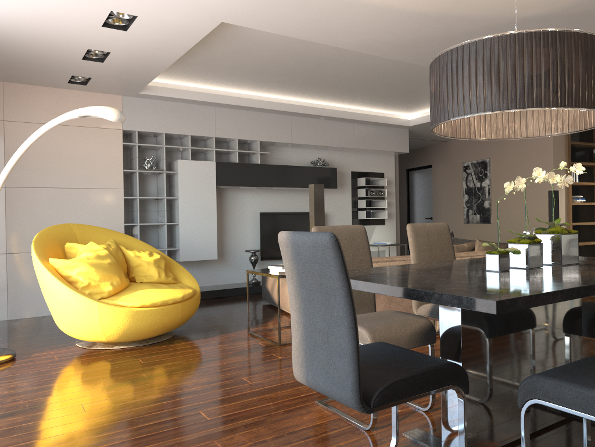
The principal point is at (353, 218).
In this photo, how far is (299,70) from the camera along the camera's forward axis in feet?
19.0

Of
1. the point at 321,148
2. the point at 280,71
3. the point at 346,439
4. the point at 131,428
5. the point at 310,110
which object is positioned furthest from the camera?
the point at 321,148

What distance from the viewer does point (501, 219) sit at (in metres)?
8.92

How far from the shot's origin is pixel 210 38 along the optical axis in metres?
4.74

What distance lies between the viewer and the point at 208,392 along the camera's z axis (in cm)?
300

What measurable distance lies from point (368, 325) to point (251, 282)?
15.8 ft

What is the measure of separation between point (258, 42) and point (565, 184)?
3541 mm

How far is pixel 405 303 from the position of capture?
4133mm

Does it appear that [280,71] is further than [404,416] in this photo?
Yes

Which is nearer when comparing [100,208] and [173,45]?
[173,45]

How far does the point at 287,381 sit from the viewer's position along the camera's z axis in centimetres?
317

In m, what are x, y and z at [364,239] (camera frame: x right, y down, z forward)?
(0.06, 0.12, 2.98)

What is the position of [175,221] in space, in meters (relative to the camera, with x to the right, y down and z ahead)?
(-2.28, 0.04, 6.54)

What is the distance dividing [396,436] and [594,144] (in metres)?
7.45

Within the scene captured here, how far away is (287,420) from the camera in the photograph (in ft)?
8.39

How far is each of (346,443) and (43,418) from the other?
5.27ft

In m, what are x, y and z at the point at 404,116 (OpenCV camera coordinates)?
(0.85, -1.70, 8.53)

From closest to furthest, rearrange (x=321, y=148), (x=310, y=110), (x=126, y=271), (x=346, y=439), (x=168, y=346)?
(x=346, y=439) < (x=168, y=346) < (x=126, y=271) < (x=310, y=110) < (x=321, y=148)

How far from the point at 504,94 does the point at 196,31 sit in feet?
9.59

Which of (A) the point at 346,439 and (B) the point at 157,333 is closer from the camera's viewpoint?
(A) the point at 346,439

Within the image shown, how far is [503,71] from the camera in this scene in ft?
6.56

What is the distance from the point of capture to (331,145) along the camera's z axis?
306 inches

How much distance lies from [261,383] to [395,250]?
237 inches
